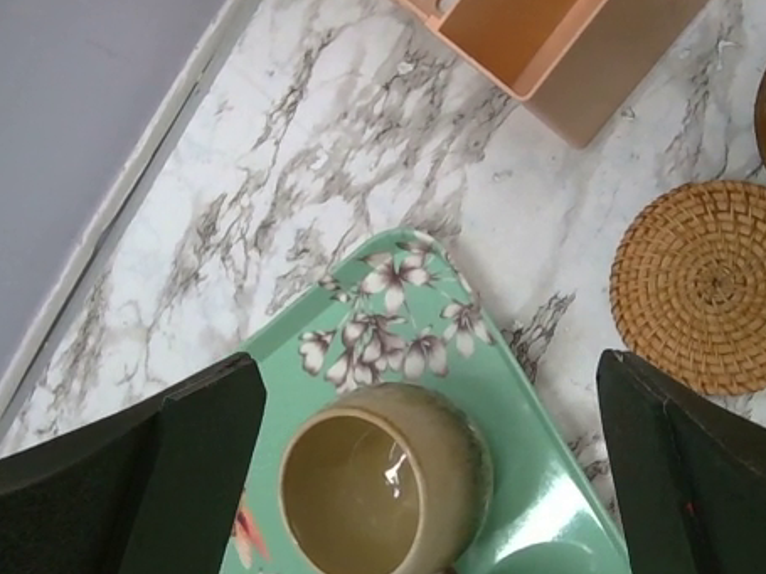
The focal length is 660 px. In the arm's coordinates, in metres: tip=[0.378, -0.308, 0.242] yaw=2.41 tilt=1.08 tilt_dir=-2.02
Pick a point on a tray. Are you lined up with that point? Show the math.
Tray: pixel (396, 300)
Going straight down, the gripper lands at: (636, 367)
Offset right in the picture ≈ -0.144 m
Offset up in the picture ≈ 0.042 m
Picture right, in the arm's axes = (cos(yaw), sin(yaw)) = (cos(2.41), sin(2.41)) = (-0.744, 0.668)
Picture up, in the arm's axes = (-sin(yaw), cos(yaw)) = (-0.668, -0.744)
Move = offset right × picture right + offset up × picture up = -0.144 × (-0.744, 0.668) + 0.042 × (-0.668, -0.744) = (0.079, -0.127) m
Target = tip + move = (0.378, -0.308) + (0.079, -0.127) = (0.457, -0.435) m
Distance to move = √(0.079² + (-0.127)²) = 0.150 m
Lined up (within 0.02 m)? 0.150 ≥ 0.02, so no
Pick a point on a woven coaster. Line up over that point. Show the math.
Woven coaster: pixel (726, 278)
Going straight down, the gripper lands at: (636, 367)
Offset right in the picture ≈ 0.047 m
Offset up in the picture ≈ 0.043 m
Picture right, in the arm's axes = (cos(yaw), sin(yaw)) = (cos(2.41), sin(2.41)) = (-0.744, 0.668)
Picture up, in the arm's axes = (-sin(yaw), cos(yaw)) = (-0.668, -0.744)
Move = offset right × picture right + offset up × picture up = 0.047 × (-0.744, 0.668) + 0.043 × (-0.668, -0.744) = (-0.064, -0.001) m
Target = tip + move = (0.378, -0.308) + (-0.064, -0.001) = (0.314, -0.309) m
Distance to move = √((-0.064)² + (-0.001)²) = 0.064 m
Lined up before the move (within 0.02 m)? 0.064 ≥ 0.02, so no
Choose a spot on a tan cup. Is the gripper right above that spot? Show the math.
Tan cup: pixel (384, 477)
Going straight down, the gripper lands at: (636, 367)
Offset right in the picture ≈ -0.143 m
Offset up in the picture ≈ -0.062 m
Picture right, in the arm's axes = (cos(yaw), sin(yaw)) = (cos(2.41), sin(2.41)) = (-0.744, 0.668)
Picture up, in the arm's axes = (-sin(yaw), cos(yaw)) = (-0.668, -0.744)
Move = offset right × picture right + offset up × picture up = -0.143 × (-0.744, 0.668) + (-0.062) × (-0.668, -0.744) = (0.148, -0.049) m
Target = tip + move = (0.378, -0.308) + (0.148, -0.049) = (0.526, -0.357) m
Distance to move = √(0.148² + (-0.049)²) = 0.156 m
Lined up (within 0.02 m)? 0.156 ≥ 0.02, so no
